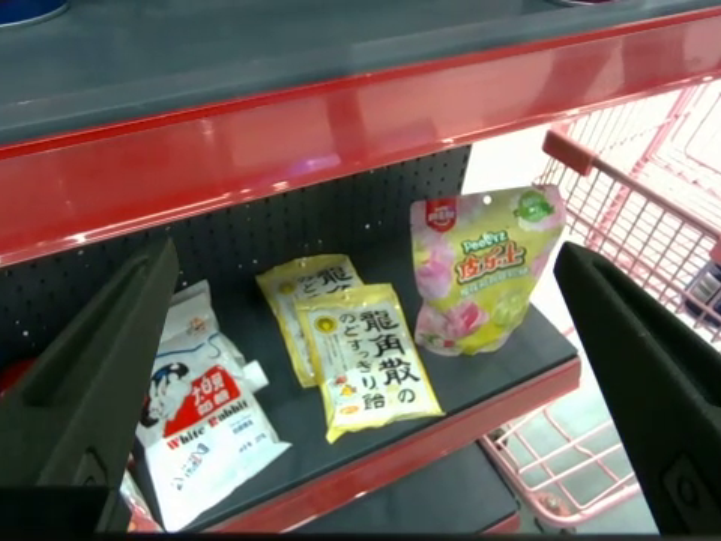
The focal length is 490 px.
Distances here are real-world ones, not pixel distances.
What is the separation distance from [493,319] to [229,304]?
336 millimetres

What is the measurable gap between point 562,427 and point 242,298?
78.1 cm

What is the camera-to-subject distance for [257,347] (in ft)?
1.977

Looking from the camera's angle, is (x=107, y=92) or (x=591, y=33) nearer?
(x=107, y=92)

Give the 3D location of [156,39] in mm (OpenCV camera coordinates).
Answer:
(-98, -111, 232)

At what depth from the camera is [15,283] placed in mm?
533

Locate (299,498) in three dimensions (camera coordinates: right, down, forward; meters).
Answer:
(-0.062, 0.233, 0.497)

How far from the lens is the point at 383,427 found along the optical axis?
1.762 ft

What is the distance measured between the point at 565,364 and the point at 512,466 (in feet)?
1.221

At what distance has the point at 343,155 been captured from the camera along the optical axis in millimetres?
216

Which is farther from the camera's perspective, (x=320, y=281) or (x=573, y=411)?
(x=573, y=411)

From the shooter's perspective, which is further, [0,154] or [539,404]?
[539,404]

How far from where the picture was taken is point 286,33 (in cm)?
23.6

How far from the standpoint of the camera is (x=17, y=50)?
8.81 inches

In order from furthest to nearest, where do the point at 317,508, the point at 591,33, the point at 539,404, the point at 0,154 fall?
the point at 539,404 → the point at 317,508 → the point at 591,33 → the point at 0,154

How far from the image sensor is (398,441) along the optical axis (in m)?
0.533

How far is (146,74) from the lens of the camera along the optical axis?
202mm

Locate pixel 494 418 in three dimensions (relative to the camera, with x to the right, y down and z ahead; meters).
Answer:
(0.160, 0.177, 0.594)

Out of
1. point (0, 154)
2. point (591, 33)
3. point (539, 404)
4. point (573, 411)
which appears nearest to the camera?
point (0, 154)

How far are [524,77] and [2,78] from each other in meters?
0.235

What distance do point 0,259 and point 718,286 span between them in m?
0.592

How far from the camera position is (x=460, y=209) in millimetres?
527

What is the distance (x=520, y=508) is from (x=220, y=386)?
0.642 meters
